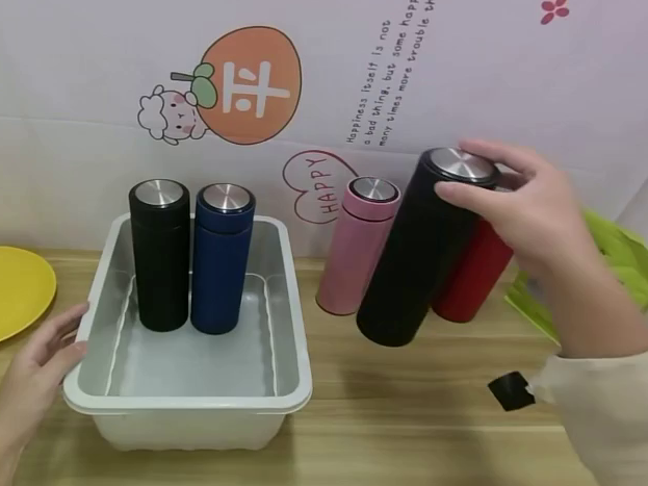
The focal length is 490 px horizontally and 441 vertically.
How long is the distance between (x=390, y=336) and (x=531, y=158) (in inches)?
9.64

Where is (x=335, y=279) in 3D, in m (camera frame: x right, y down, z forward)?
(0.014, 0.054, 0.672)

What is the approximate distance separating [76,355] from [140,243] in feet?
0.562

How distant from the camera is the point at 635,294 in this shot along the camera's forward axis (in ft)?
2.117

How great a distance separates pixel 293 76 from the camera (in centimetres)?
57.7

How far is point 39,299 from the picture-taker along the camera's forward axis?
0.591 metres

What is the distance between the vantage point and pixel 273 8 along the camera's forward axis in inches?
20.18

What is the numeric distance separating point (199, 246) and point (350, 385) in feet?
0.875

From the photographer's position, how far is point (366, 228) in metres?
0.613

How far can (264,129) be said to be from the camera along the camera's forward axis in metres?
0.619

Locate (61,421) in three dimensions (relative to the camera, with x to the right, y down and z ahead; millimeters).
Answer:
(-285, 217, 514)

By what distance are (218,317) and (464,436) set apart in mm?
322

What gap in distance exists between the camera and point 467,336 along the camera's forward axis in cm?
72.5

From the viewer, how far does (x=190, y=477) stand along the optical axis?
0.491 meters

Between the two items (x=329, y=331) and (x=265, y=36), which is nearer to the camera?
(x=265, y=36)

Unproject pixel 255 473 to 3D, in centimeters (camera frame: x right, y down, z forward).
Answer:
(-7.2, 26.3, 51.2)

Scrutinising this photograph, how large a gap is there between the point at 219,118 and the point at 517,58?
13.96 inches

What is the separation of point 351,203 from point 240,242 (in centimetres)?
14.0

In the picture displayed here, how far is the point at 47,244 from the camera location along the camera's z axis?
694mm
